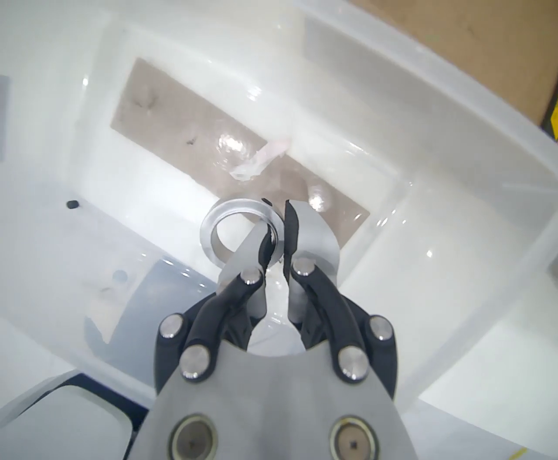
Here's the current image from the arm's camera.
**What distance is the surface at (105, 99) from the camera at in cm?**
15.7 centimetres.

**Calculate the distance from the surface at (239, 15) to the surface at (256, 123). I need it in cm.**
7.2 centimetres.

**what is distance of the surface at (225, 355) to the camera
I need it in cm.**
6.0 centimetres.

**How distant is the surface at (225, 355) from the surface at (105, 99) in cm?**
20.8 centimetres.

